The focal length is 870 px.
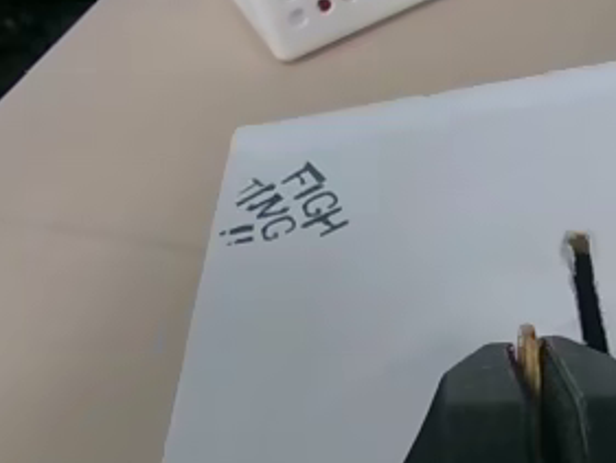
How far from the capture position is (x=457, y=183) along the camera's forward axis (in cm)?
14.8

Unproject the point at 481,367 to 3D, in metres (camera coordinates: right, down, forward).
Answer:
(0.020, 0.015, 0.096)

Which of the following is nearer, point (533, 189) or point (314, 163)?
point (533, 189)

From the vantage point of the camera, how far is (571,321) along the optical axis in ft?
0.392

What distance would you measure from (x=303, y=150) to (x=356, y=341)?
5.0 centimetres

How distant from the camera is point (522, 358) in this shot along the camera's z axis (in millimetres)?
105

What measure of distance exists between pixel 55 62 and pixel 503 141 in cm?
43.9

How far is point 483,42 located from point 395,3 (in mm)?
55

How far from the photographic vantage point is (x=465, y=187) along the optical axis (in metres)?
0.146

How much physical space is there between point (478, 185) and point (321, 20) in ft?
1.042

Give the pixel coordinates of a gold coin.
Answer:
(522, 354)

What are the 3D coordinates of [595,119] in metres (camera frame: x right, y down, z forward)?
(0.050, -0.020, 0.147)

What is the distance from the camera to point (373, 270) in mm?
140

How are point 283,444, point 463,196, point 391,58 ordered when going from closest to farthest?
point 283,444, point 463,196, point 391,58

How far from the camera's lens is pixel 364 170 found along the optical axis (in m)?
0.158

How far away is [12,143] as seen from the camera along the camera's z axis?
0.496 meters

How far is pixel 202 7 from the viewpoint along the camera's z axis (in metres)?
0.531

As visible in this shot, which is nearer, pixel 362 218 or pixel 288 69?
pixel 362 218
